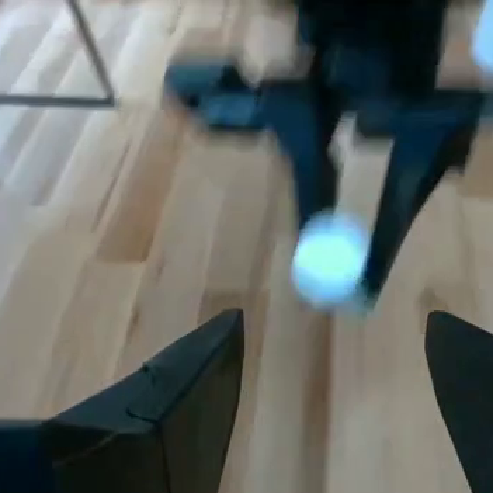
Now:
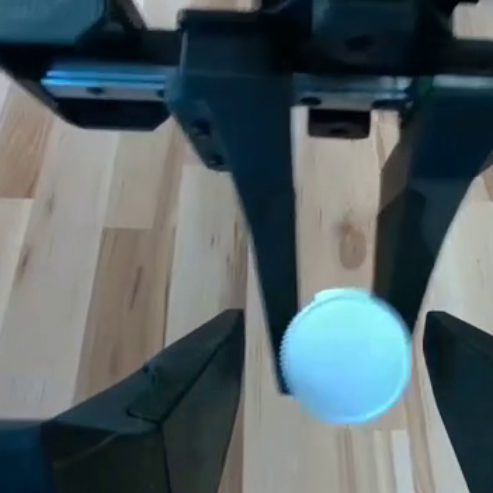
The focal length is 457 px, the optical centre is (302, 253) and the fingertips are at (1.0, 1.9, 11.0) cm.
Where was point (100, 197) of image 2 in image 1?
[203, 259]
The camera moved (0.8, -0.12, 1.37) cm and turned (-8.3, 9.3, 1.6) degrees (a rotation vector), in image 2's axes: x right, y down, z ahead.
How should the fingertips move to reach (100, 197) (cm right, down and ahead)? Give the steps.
Match in image 1: (203, 259)
Lens distortion: small, but the point shifts too little to triangulate reliably
Estimated depth ≈ 28.5 cm
Right of the camera = (x - centre x) · depth / focal length = (100 - 302) · 28.5 / 457 = -12.6 cm
Down from the camera = (y - centre y) · depth / focal length = (197 - 253) · 28.5 / 457 = -3.5 cm
From the fingertips = (right, down, depth) - fingertips = (-12.6, -3.5, 28.5) - (1.0, 1.9, 11.0) = (-13.6, -5.4, 17.5) cm
Between the fingers? no
